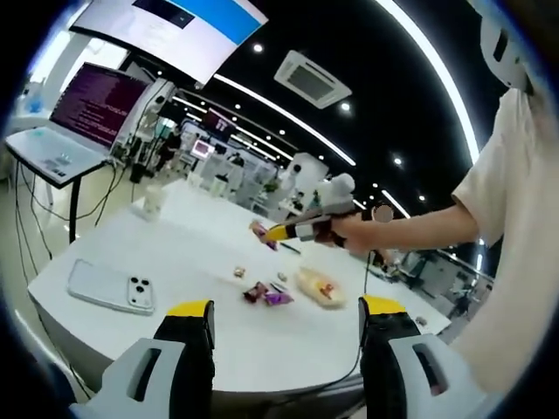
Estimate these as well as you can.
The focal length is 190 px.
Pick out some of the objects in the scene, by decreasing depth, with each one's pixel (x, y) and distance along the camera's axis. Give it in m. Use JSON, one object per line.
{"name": "large display screen", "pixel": [201, 149], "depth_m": 2.679}
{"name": "large display screen", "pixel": [214, 122], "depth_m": 2.529}
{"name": "ceiling air conditioner", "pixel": [297, 72], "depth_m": 1.954}
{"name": "white cup", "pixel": [155, 196], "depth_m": 0.412}
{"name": "small wrapped candy", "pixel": [259, 290], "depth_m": 0.411}
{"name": "small wrapped candy", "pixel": [277, 298], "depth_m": 0.411}
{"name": "small wrapped candy", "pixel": [255, 226], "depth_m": 0.383}

